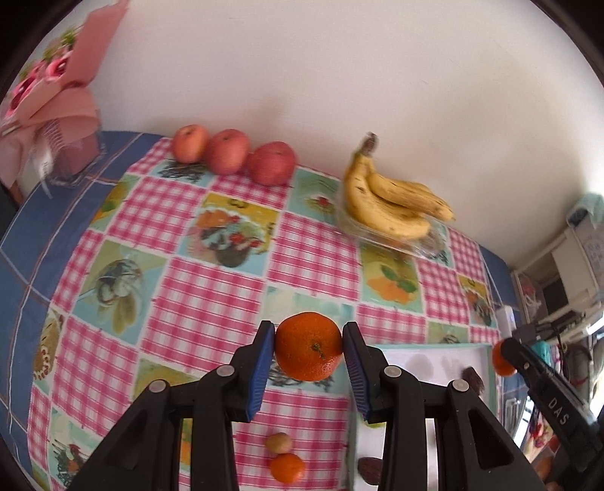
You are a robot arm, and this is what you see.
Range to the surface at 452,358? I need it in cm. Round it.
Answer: 30
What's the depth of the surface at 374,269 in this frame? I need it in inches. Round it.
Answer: 13
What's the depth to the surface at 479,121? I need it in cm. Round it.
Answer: 27
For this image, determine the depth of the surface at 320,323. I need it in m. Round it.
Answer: 0.11
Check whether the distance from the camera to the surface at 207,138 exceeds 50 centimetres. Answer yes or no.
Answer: No
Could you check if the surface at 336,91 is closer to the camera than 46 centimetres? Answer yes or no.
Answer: Yes
